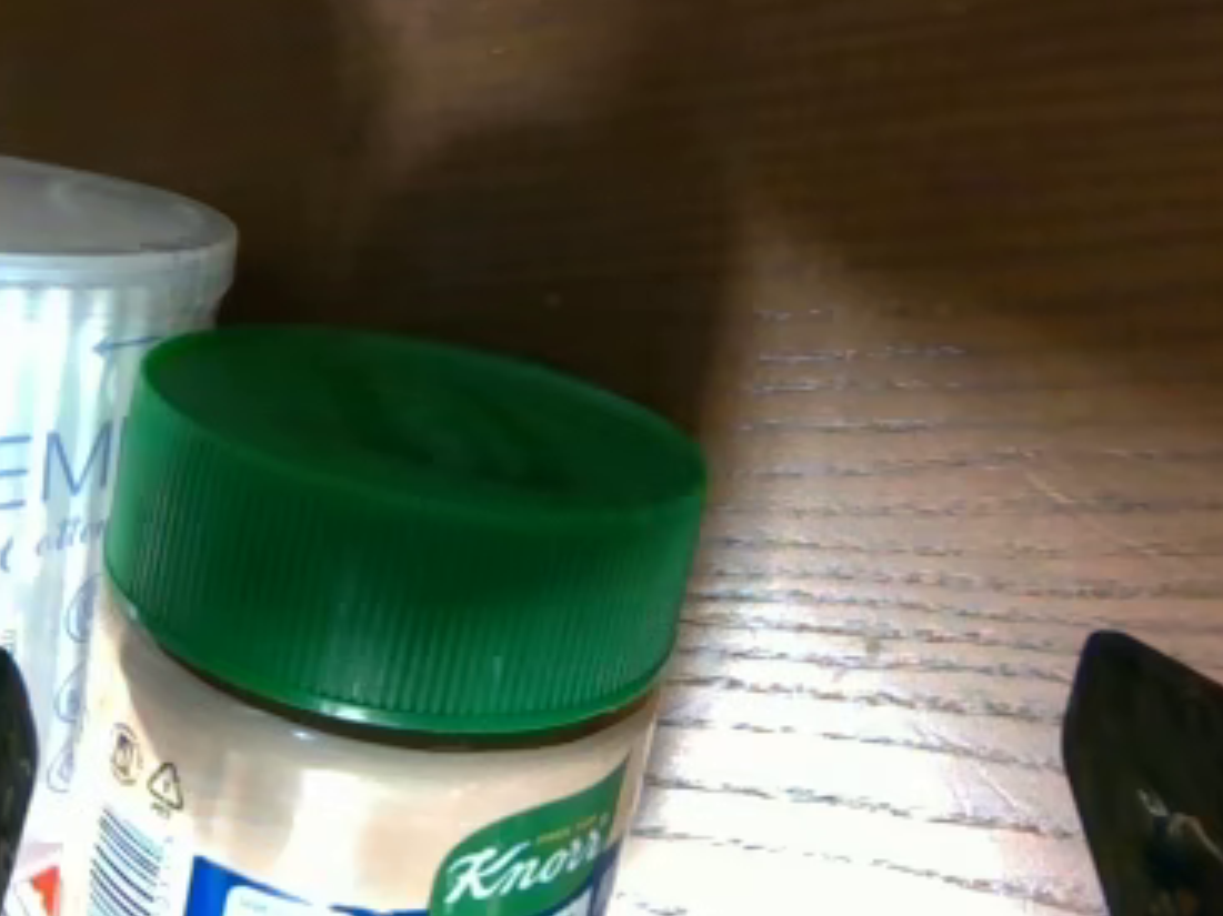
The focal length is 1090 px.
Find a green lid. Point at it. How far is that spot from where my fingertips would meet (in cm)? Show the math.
Where the fingertips would meet: pixel (527, 742), depth ≈ 9.5 cm
Green lid: pixel (401, 537), depth ≈ 9.6 cm
Ahead = object depth − fingertip depth = 9.6 − 9.5 = 0.1 cm
Right of the fingertips ≈ -1.1 cm
Down from the fingertips ≈ -1.8 cm
Straight-line distance = √(ahead² + right² + down²) = √(0.1² + (-1.1)² + (-1.8)²) = 2.1 cm
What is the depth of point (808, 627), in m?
0.149
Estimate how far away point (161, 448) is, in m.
0.104
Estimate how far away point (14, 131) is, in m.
0.182
